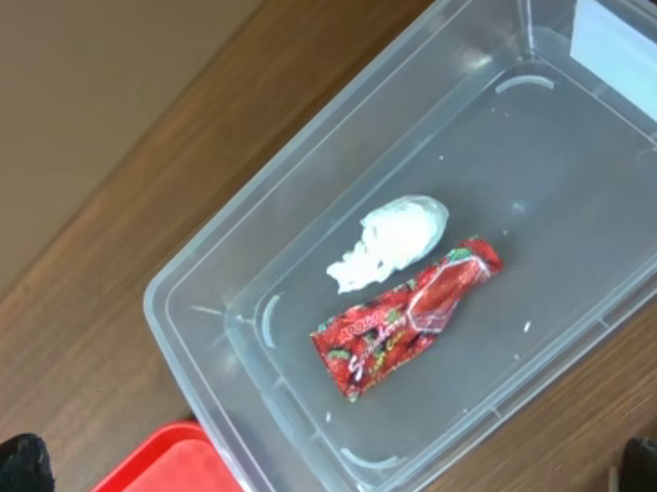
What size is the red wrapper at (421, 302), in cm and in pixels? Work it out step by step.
Actual size ~ 13.6 cm
Edges: (328, 369), (495, 250)
Size in the image = sqrt((495 - 328)**2 + (369 - 250)**2) = 205 px
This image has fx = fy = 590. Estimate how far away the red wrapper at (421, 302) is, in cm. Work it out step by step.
Distance = focal length * actual size / size in the image = 590 * 13.6 / 205 = 39.1 cm
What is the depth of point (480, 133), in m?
0.416
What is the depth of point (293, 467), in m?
0.410
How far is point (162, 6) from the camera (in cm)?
45.4
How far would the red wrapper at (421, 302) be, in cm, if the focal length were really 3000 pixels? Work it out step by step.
Distance = focal length * actual size / size in the image = 3000 * 13.6 / 205 = 199.0 cm
